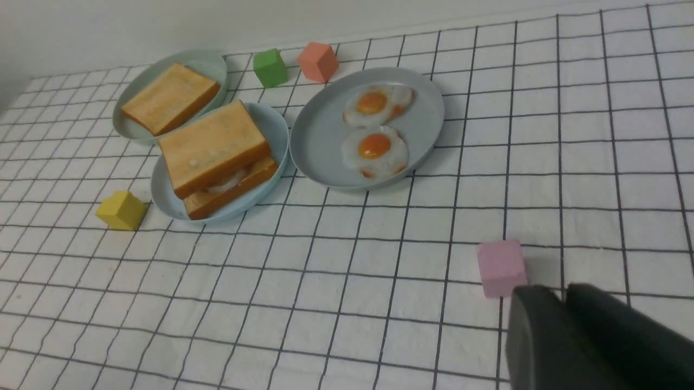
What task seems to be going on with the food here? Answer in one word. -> Serving
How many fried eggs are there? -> Two fried eggs
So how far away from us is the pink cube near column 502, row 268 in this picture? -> Depth: 0.392 m.
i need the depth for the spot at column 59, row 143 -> Estimated at 0.773 m.
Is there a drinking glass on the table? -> No, there is no drinking glass on the table.
